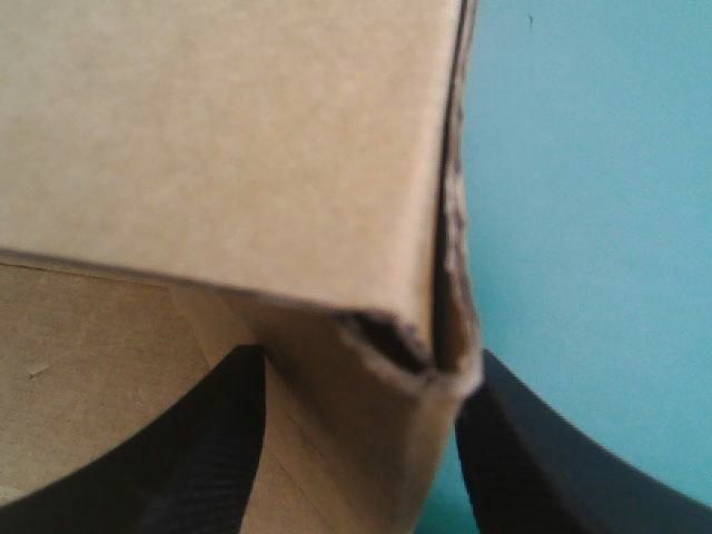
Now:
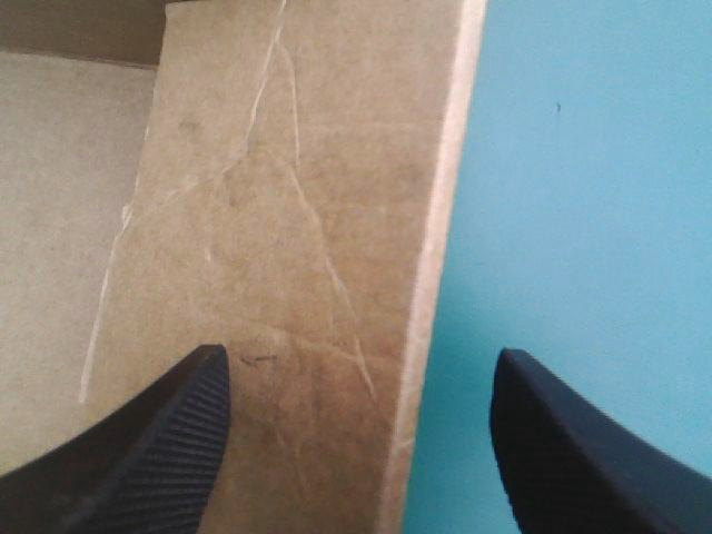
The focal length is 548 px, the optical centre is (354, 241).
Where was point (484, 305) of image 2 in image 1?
[476, 193]
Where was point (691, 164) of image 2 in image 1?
[651, 61]
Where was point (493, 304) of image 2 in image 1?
[483, 191]
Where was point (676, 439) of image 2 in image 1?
[634, 291]
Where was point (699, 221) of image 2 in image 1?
[656, 111]
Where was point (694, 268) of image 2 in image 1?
[651, 151]
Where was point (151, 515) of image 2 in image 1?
on the gripper
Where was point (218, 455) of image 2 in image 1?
on the gripper
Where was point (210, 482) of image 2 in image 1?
on the gripper
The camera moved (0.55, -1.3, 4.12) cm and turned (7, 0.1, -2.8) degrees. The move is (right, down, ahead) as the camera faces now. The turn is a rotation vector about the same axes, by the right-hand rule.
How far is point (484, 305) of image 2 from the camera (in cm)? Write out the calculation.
Same point in image 1: (476, 193)
Lens distortion: small
Corrected for the turn = (476, 193) rotated by (-7, -0.1, 2.8) degrees = (475, 266)
Shift in y = 266 - 305 = -39 px
Pixels from centre = 266 - 241 = 25 px
Depth = (focal length × move down - pixels from centre × move ahead) / shift = (548 × (-1.3) - 25 × 4.12) / (-39) = (-712.4 - 103) / (-39) = -815.4 / (-39) = 20.9 cm
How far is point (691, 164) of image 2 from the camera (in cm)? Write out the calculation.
Same point in image 1: (651, 61)
Lens distortion: small
Corrected for the turn = (651, 61) rotated by (-7, -0.1, 2.8) degrees = (647, 147)
Shift in x = 647 - 691 = -44 px
Pixels from centre = 647 - 354 = 293 px
Depth = (focal length × move right - pixels from centre × move ahead) / shift = (548 × 0.55 - 293 × 4.12) / (-44) = (301.4 - 1207.16) / (-44) = -905.76 / (-44) = 20.6 cm
